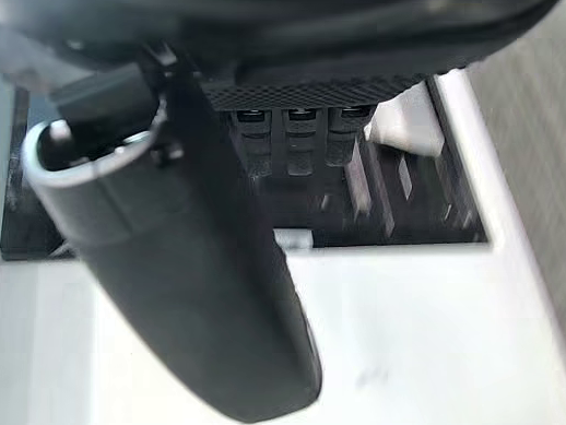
In camera coordinates, pixel (367, 170) has a depth of 40 cm.
As far as I can tell, pixel (345, 101) is 8 cm from the camera.
Comparing pixel (382, 237) with pixel (245, 410), the nearer to the camera is pixel (245, 410).
The distance from pixel (278, 252) to pixel (245, 410) is 4 cm.
Pixel (278, 252) sits 7 cm from the camera.
